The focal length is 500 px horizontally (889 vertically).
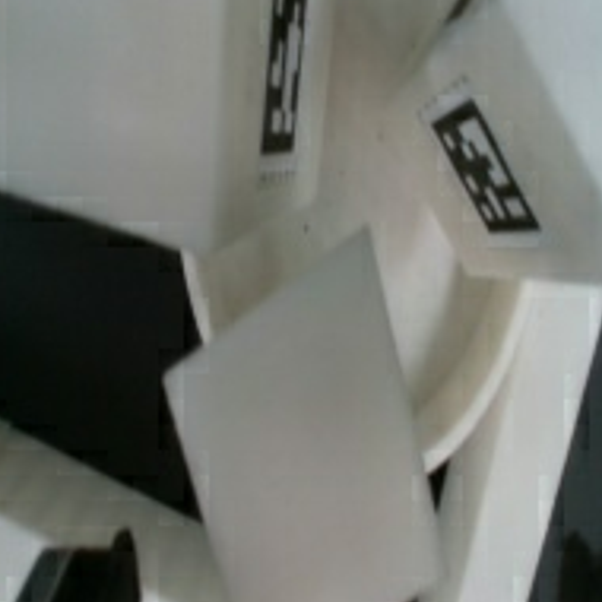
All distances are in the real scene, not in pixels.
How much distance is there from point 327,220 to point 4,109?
99 mm

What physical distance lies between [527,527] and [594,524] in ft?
0.17

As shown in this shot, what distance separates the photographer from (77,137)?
0.247 feet

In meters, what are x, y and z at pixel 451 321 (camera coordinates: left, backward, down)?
(-0.048, -0.158, 0.004)

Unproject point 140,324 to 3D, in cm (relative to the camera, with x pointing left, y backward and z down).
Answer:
(5.5, -17.4, 0.5)

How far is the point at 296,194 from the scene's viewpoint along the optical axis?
121 millimetres

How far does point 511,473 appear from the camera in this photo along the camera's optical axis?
14.4cm

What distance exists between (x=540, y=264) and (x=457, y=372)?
5.6 centimetres

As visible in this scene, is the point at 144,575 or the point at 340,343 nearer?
the point at 340,343

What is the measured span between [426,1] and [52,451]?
0.15m

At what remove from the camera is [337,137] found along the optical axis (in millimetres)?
156

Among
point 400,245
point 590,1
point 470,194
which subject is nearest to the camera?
point 590,1

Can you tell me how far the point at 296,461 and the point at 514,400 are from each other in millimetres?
88

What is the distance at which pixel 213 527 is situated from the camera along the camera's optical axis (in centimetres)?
8.0

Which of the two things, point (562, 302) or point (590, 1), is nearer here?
point (590, 1)

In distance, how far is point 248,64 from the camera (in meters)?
0.08

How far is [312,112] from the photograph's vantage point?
12.7 cm

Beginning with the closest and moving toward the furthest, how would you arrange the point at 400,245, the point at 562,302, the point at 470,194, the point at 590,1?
the point at 590,1 < the point at 470,194 < the point at 562,302 < the point at 400,245

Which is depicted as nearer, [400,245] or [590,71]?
[590,71]

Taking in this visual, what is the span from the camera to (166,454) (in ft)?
0.59

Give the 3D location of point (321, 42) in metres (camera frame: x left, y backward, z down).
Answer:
(-0.005, -0.127, -0.037)

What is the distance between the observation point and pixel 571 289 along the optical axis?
0.447ft

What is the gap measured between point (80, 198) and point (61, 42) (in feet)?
0.04
